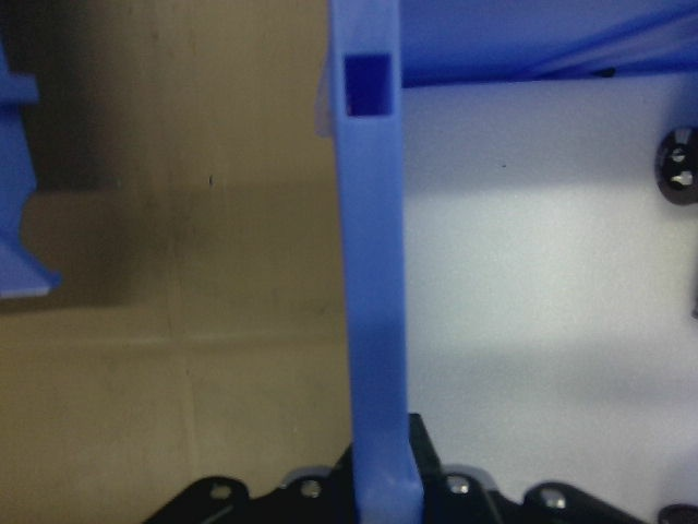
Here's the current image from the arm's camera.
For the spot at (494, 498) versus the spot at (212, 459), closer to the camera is the spot at (494, 498).
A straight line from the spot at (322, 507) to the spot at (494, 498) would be 38 millimetres long.
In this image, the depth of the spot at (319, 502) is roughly 109 millimetres.
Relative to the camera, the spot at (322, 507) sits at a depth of 107 millimetres.
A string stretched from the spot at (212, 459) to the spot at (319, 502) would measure 252 millimetres.
